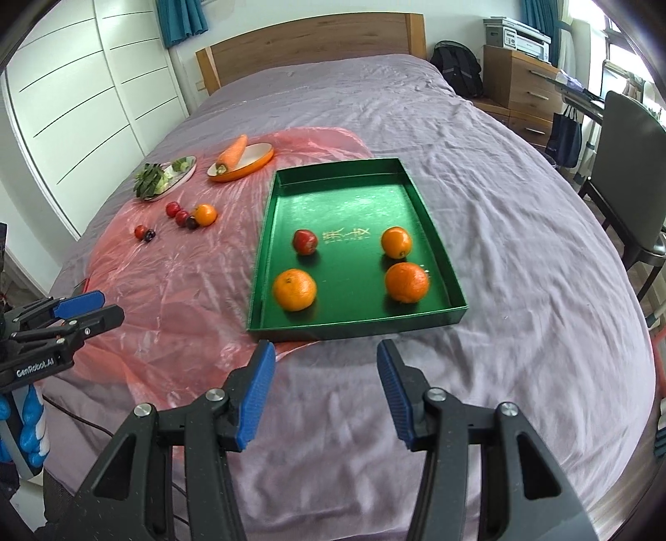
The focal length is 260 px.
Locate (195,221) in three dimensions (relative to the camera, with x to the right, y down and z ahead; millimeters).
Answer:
(-239, -106, 419)

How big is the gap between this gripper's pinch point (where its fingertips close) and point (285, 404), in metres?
0.123

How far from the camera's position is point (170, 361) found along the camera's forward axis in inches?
10.15

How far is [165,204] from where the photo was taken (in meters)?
0.501

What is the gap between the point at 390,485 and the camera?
151mm

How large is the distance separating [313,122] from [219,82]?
4.592 feet

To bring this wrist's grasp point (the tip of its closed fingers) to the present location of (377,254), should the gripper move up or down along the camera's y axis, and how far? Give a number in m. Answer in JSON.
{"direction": "up", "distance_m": 0.066}

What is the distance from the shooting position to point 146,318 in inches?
12.13

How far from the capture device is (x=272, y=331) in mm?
240

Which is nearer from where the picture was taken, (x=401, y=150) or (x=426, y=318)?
(x=426, y=318)

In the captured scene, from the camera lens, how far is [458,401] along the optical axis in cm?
7.0

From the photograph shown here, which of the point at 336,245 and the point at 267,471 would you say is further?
the point at 336,245

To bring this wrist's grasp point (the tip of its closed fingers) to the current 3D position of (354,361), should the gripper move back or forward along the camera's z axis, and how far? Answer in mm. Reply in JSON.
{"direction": "forward", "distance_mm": 107}

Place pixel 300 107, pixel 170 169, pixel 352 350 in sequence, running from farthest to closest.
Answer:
pixel 300 107, pixel 170 169, pixel 352 350

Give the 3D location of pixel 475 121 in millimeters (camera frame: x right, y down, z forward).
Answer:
(450, -473, 564)

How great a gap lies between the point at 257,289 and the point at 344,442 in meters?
0.182

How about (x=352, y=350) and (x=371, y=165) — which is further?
(x=371, y=165)

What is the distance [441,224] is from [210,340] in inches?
13.22

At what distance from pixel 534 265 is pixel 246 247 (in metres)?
0.400

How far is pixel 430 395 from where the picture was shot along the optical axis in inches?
2.95

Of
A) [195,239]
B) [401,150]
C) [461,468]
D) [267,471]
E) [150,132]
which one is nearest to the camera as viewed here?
[461,468]

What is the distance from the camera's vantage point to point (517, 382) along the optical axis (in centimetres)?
18.0

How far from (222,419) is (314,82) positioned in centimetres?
139.1

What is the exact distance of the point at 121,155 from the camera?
994 millimetres

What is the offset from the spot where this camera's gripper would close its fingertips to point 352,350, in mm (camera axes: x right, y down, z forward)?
(26, 34, 115)

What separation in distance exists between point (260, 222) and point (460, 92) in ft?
5.199

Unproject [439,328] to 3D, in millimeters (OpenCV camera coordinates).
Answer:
(118, 51, 243)
